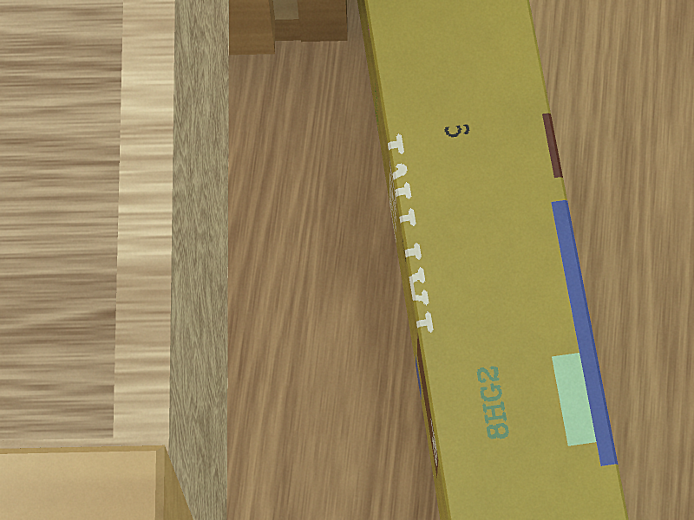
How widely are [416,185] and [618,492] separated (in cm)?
9.9

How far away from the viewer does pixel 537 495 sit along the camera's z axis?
1.776 ft

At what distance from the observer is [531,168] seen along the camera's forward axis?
0.573m

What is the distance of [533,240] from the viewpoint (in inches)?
22.26

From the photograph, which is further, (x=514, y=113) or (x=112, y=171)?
(x=514, y=113)

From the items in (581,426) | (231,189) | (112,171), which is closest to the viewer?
(112,171)

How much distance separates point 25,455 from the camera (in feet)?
0.906

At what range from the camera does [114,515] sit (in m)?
0.273

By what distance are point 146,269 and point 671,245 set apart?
31.7 centimetres

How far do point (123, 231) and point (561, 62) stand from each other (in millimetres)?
330

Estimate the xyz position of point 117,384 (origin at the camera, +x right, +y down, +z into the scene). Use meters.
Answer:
(-0.033, 0.018, 0.306)

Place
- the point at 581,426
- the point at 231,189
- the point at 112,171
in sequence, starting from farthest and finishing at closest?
the point at 231,189 → the point at 581,426 → the point at 112,171

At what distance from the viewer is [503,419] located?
54.8 centimetres

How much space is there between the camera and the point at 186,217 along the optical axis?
1.113 ft

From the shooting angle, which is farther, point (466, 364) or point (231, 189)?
point (231, 189)

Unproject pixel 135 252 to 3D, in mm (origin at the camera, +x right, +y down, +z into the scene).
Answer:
(-31, -1, 313)

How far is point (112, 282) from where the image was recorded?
425 mm

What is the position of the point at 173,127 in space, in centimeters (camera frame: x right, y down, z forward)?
(-2.6, -2.0, 32.1)

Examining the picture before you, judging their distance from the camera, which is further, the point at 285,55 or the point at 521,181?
the point at 285,55

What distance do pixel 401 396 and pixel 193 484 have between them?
0.253 meters

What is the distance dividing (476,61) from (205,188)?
0.220 meters

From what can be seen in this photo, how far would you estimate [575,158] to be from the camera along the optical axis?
2.016ft

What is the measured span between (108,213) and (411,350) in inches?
7.14
